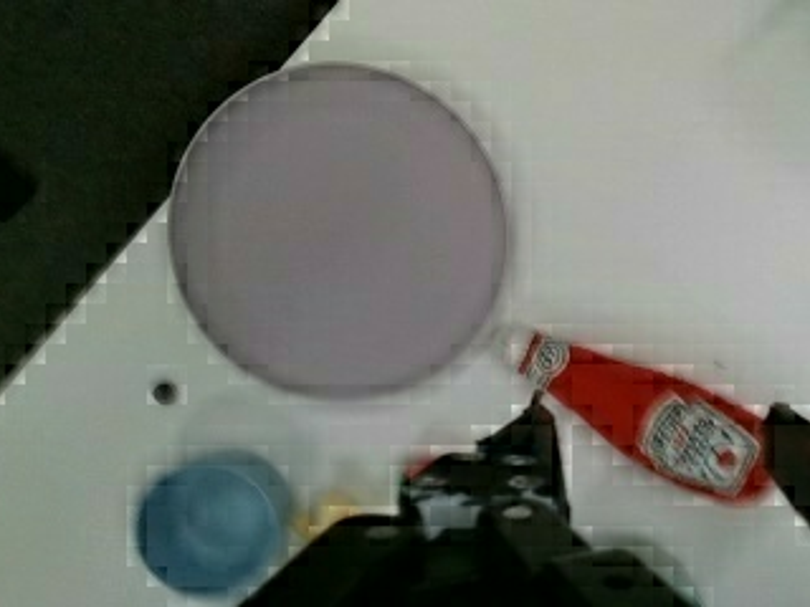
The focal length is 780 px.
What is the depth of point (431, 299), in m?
0.599
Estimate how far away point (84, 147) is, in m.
1.353
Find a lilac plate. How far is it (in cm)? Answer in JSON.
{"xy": [340, 228], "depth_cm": 59.7}
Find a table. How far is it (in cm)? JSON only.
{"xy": [722, 188], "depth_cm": 60.9}
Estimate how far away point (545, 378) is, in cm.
59.3
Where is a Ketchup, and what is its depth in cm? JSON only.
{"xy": [649, 418], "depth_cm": 57.3}
